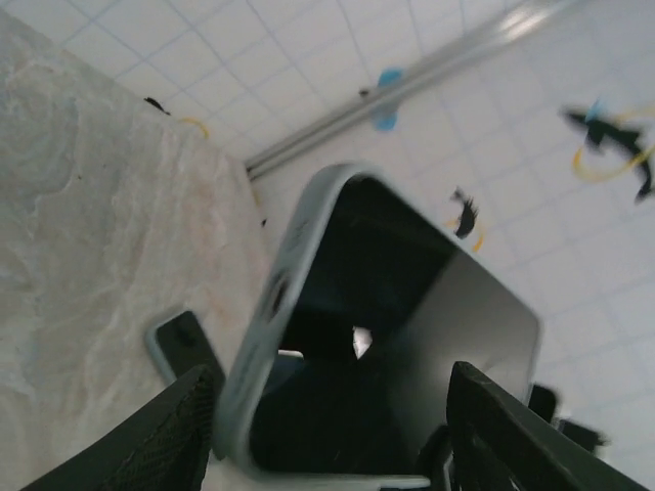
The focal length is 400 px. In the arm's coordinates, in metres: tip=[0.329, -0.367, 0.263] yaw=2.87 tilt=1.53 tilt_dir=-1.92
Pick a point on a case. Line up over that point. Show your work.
Case: pixel (338, 307)
Spot straight below the gripper: (332, 385)
Error right in the image ≈ -0.017 m
Error up in the image ≈ 0.006 m
Image right, in the arm's axes = (cos(yaw), sin(yaw)) = (cos(2.87), sin(2.87)) = (-0.963, 0.268)
Image up, in the arm's axes = (-sin(yaw), cos(yaw)) = (-0.268, -0.963)
Move = error right × image right + error up × image up = -0.017 × (-0.963, 0.268) + 0.006 × (-0.268, -0.963) = (0.015, -0.010) m
Target = tip + move = (0.329, -0.367) + (0.015, -0.010) = (0.344, -0.377) m
Distance to move = √(0.015² + (-0.010)²) = 0.018 m
Lined up to begin with (within 0.02 m)? 0.018 < 0.02, so yes
